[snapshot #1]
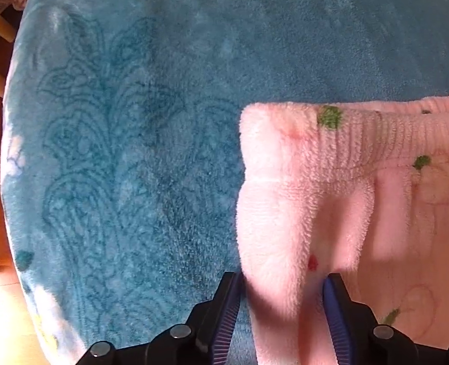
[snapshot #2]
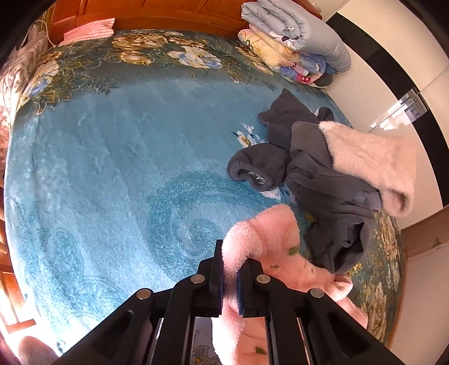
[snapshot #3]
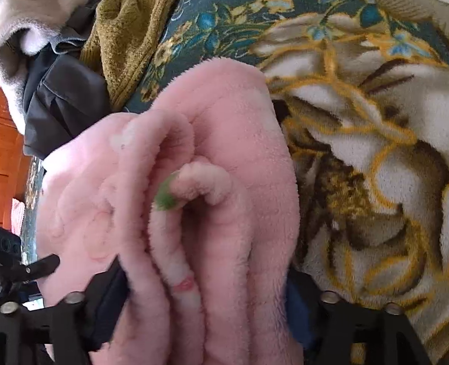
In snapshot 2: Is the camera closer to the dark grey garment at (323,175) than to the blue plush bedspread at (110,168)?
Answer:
No.
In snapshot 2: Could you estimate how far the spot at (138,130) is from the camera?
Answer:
266 mm.
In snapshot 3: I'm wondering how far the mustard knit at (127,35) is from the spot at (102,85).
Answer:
78 mm.
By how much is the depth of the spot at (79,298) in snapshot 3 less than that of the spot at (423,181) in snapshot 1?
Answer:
69 mm.
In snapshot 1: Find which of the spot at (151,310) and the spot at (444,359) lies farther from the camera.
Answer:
The spot at (151,310).
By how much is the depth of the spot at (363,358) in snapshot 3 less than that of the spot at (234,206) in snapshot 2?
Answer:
198 mm.
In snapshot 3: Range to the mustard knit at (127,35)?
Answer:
254 mm.
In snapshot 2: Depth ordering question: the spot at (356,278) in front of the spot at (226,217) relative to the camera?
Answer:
No.
